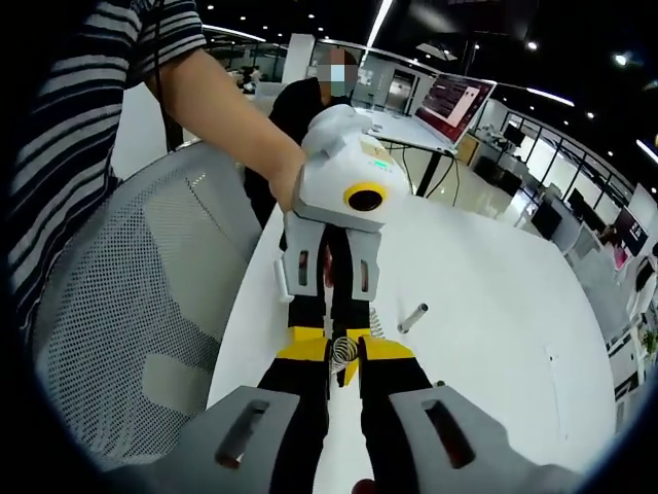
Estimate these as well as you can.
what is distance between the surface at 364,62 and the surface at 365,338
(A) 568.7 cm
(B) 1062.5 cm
(A) 568.7 cm

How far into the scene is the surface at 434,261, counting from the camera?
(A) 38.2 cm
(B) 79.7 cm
(A) 38.2 cm

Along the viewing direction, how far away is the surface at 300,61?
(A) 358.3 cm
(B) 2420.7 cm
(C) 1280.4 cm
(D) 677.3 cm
(A) 358.3 cm

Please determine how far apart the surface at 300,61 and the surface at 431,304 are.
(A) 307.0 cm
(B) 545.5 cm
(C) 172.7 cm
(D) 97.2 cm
(B) 545.5 cm

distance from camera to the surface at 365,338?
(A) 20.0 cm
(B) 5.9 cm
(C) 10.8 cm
(C) 10.8 cm

